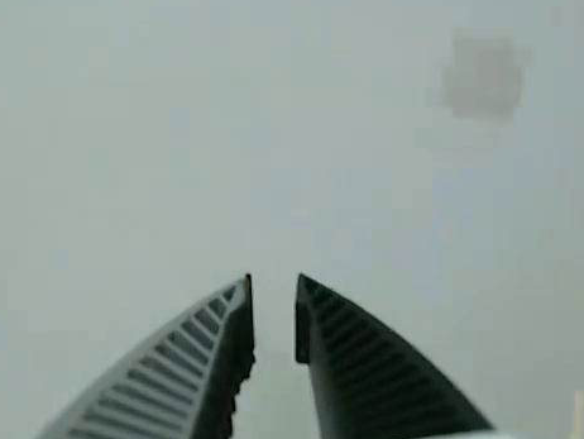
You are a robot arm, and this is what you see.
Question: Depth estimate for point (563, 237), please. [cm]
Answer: I'd say 40.3 cm.

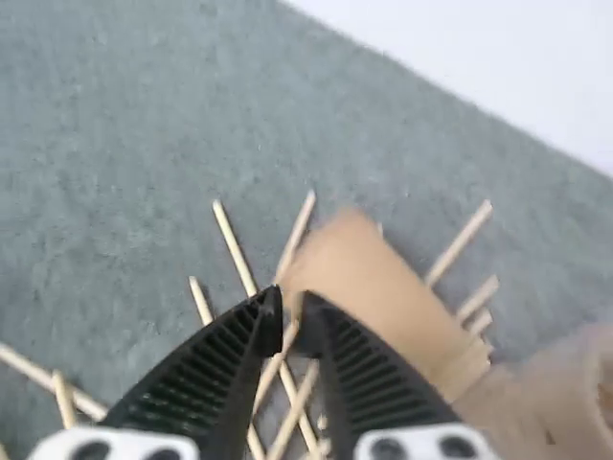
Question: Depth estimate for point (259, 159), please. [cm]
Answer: I'd say 33.5 cm.

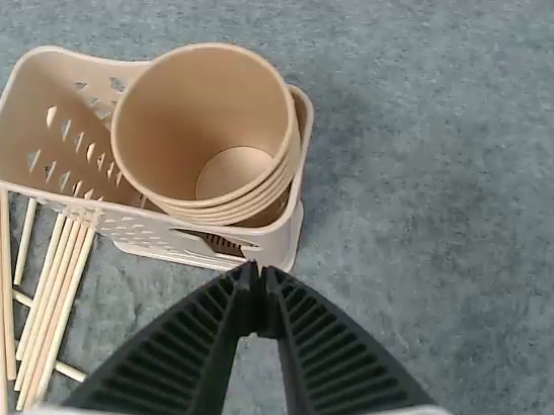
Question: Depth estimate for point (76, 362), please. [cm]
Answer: I'd say 33.6 cm.

